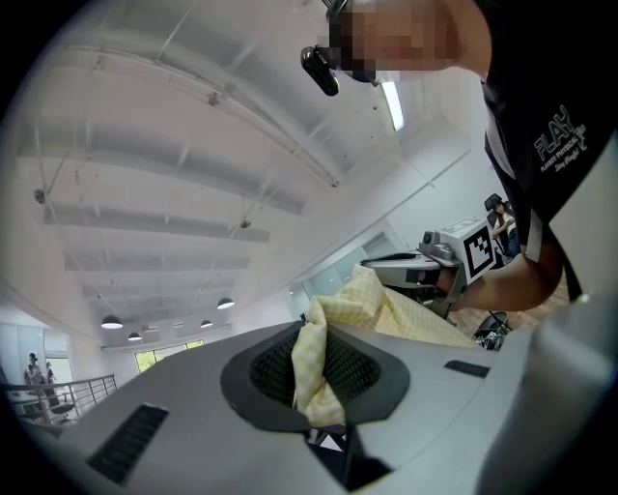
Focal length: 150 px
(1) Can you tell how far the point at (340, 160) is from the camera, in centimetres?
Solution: 284.2 cm
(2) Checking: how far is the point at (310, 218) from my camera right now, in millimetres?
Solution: 3720 mm
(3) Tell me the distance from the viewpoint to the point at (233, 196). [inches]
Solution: 103.3 in
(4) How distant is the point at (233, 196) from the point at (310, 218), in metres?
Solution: 1.910 m
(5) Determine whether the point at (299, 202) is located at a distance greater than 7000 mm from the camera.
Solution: nope
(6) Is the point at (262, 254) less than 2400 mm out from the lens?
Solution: nope
